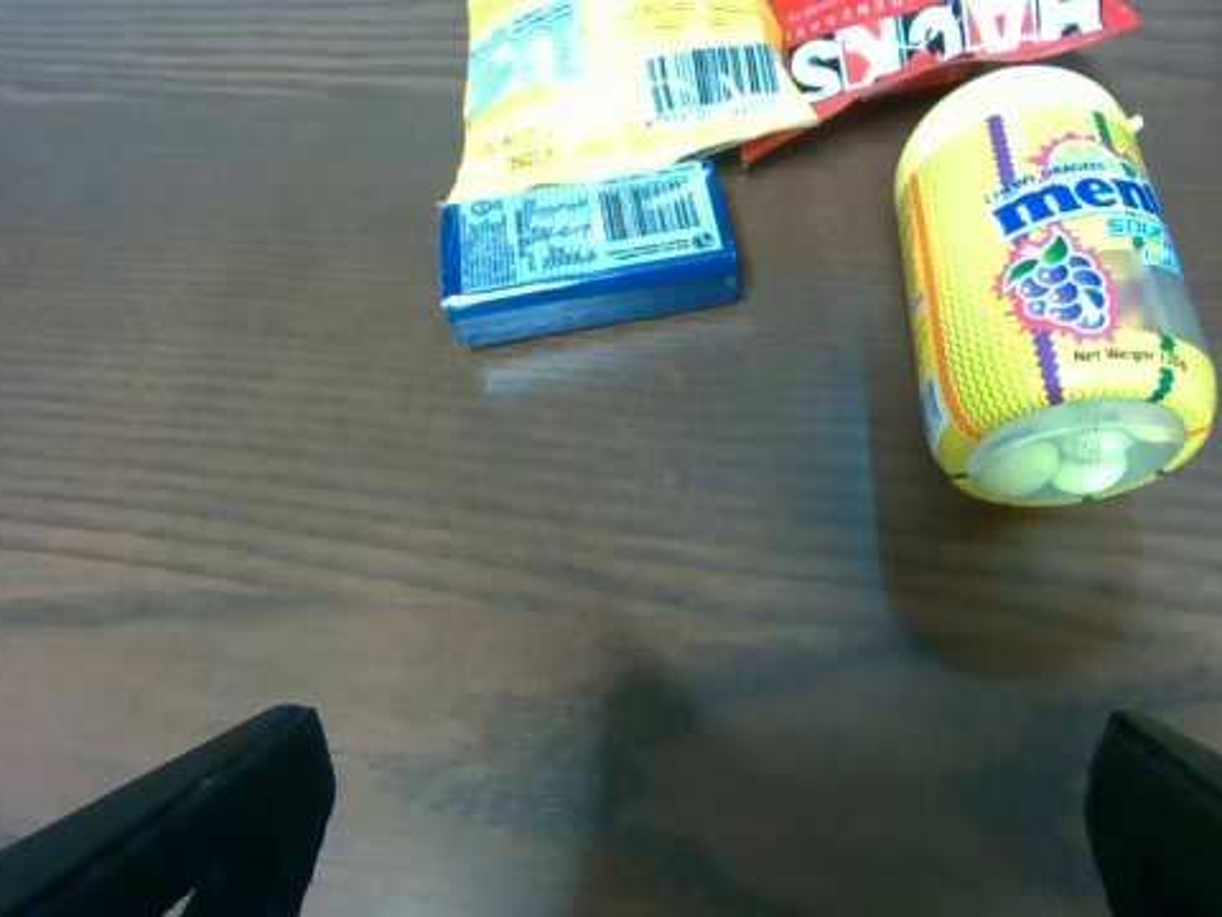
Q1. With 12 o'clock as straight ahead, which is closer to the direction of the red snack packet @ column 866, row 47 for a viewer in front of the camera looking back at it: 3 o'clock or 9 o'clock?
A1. 9 o'clock

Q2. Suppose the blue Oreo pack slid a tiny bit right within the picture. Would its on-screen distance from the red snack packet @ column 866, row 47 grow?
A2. no

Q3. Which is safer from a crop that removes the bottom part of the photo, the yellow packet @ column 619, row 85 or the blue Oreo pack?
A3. the yellow packet

